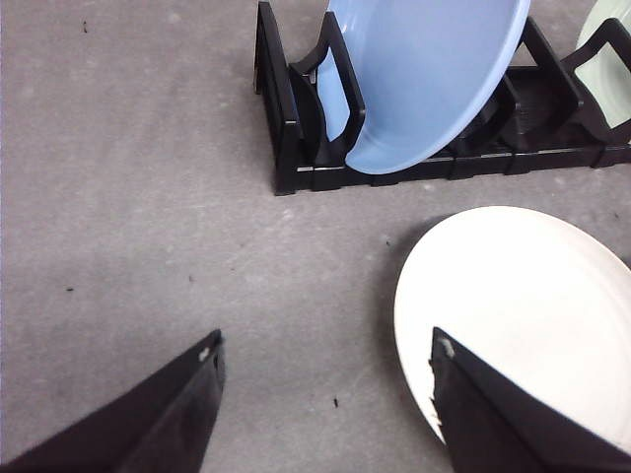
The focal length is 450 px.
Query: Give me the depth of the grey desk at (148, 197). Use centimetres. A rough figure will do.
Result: Roughly 33 centimetres
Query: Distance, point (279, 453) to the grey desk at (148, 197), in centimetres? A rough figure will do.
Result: Roughly 20 centimetres
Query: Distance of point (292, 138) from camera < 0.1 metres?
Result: No
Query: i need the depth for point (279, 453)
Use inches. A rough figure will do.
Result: Roughly 10 inches
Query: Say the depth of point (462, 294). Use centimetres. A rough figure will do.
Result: Roughly 33 centimetres
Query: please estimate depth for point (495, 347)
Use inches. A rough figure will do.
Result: Roughly 12 inches
